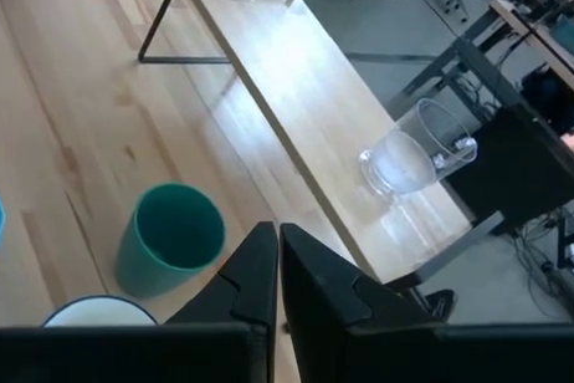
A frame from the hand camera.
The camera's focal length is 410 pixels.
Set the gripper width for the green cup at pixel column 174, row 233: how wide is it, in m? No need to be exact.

Around 0.07 m

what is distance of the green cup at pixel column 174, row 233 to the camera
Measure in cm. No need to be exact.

Around 38 cm

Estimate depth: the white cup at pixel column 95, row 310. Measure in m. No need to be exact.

Around 0.25 m

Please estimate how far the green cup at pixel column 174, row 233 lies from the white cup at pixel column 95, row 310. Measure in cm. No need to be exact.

Around 13 cm

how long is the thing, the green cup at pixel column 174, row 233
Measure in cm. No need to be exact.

Around 11 cm

